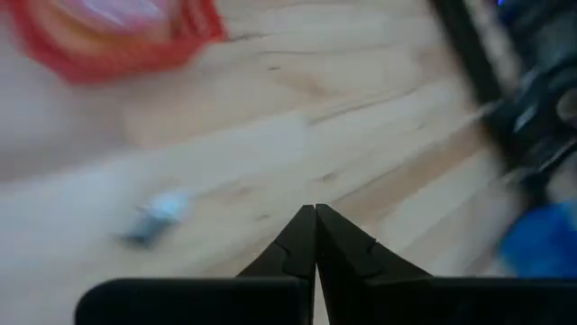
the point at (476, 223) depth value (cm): 38.7
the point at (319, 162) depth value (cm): 28.7
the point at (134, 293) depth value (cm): 3.5
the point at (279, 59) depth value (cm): 29.4
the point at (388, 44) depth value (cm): 38.7
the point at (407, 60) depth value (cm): 39.9
